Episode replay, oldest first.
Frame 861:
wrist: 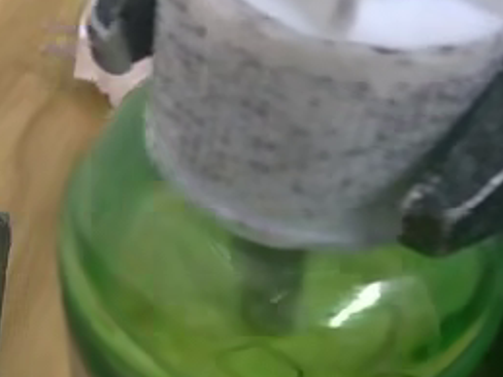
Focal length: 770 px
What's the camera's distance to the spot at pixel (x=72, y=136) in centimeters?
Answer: 31.2
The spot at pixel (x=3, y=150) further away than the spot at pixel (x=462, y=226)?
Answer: Yes
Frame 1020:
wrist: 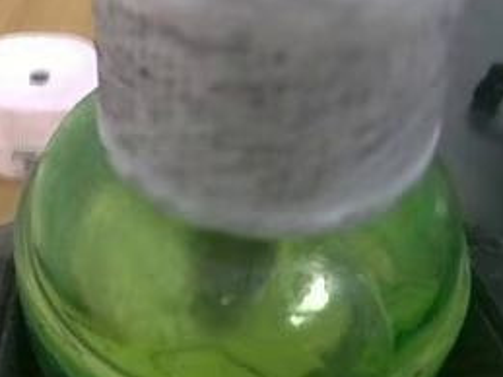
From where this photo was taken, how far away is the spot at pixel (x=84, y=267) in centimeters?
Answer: 6.3
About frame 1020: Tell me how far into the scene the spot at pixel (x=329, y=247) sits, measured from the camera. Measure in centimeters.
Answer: 6.4
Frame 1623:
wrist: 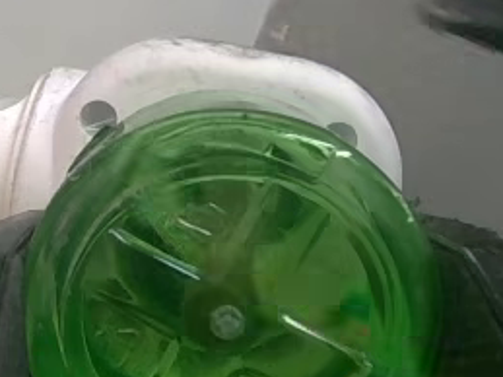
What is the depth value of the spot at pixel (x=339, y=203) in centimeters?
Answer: 8.2
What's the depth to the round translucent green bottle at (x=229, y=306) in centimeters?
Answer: 8.3
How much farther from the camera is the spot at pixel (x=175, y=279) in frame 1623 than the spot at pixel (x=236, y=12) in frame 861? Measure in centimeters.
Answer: 2.7
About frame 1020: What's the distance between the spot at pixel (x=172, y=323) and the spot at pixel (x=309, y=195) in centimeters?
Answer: 1.4
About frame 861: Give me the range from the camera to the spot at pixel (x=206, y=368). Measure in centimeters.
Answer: 6.8
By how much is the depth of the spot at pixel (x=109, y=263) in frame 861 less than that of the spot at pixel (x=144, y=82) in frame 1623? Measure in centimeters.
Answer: 3.5
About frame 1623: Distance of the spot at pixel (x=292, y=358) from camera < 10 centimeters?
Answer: Yes
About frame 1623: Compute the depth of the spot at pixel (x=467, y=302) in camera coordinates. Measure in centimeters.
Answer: 7.9
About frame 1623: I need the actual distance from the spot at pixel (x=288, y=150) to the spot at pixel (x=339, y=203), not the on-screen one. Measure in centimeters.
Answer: 0.8
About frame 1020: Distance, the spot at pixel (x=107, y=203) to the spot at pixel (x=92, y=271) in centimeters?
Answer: 0.6
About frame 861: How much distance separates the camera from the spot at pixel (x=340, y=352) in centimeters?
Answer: 7.9
